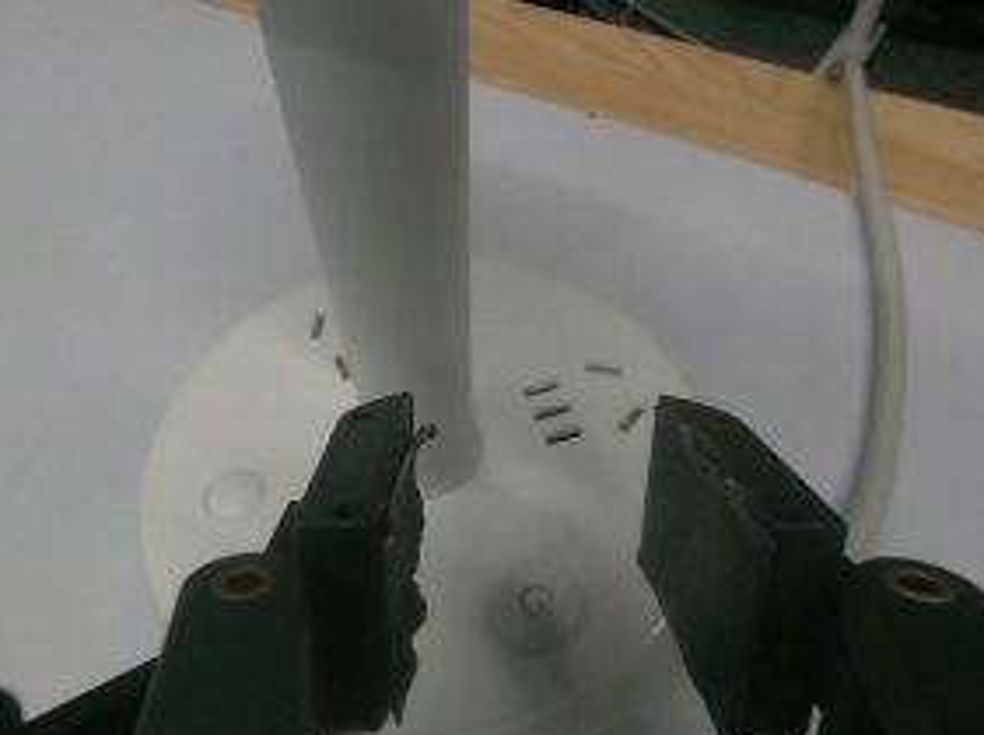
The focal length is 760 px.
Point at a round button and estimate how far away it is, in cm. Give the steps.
Pixel: (534, 593)
Endpoints: (511, 567), (558, 645)
Apparent span = sqrt((558 - 511)^2 + (645 - 567)^2) = 91 px
Actual span: about 1.6 cm
Distance = focal length * actual span / apparent span = 760 * 1.6 / 91 = 13.4 cm
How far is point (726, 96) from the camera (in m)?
0.307
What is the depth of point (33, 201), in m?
0.254
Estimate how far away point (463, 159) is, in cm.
9.7
